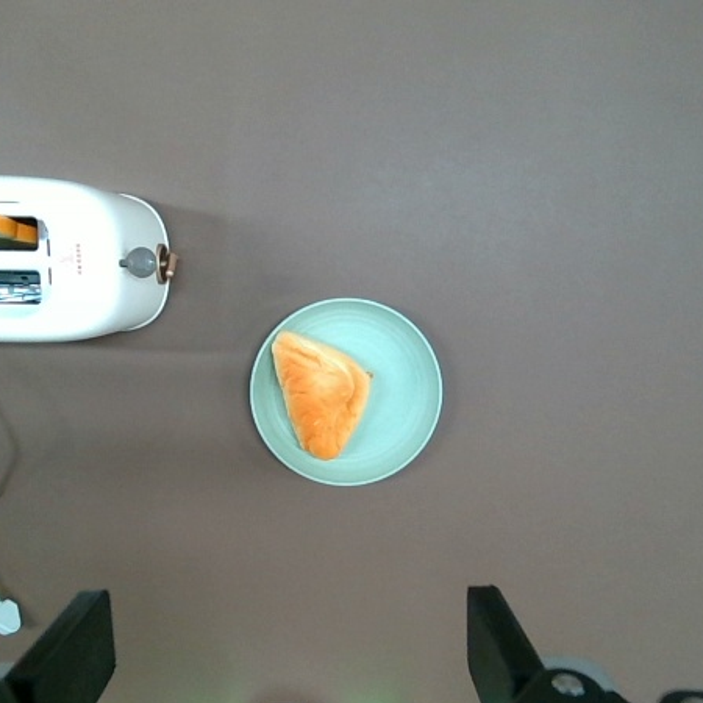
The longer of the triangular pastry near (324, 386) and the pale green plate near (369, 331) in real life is the pale green plate.
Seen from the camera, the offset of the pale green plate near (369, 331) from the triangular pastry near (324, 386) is 5cm right, 6cm up and 3cm forward.
